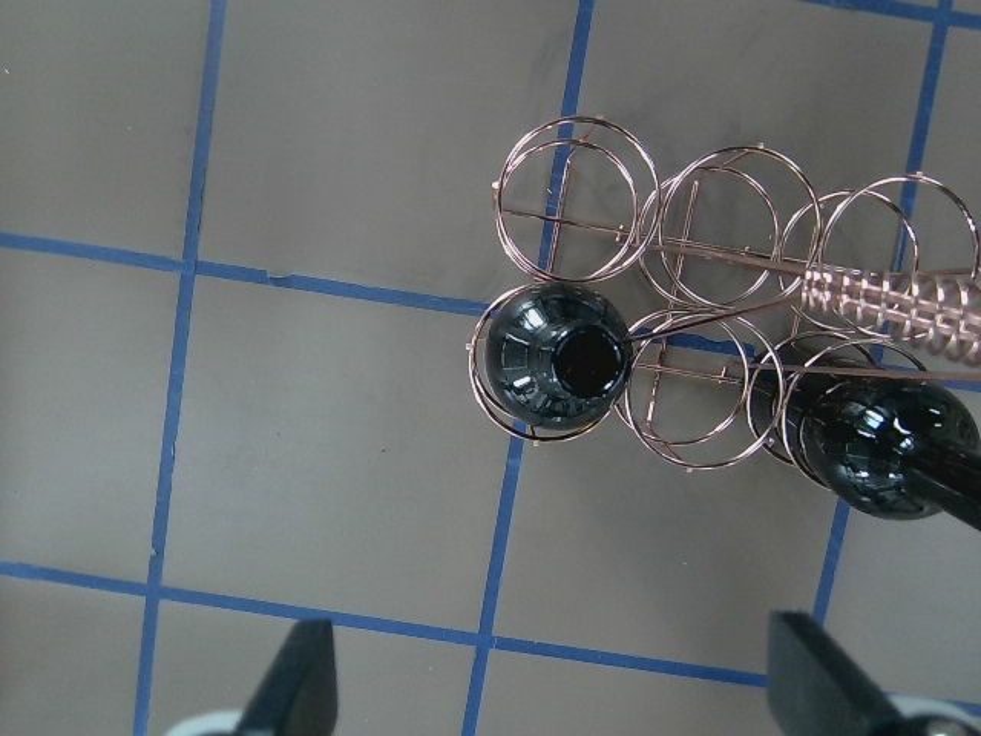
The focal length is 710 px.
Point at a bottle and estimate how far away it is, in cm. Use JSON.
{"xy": [560, 353], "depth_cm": 24.2}
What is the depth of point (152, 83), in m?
0.479
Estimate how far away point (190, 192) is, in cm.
48.7
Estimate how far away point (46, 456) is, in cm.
50.8
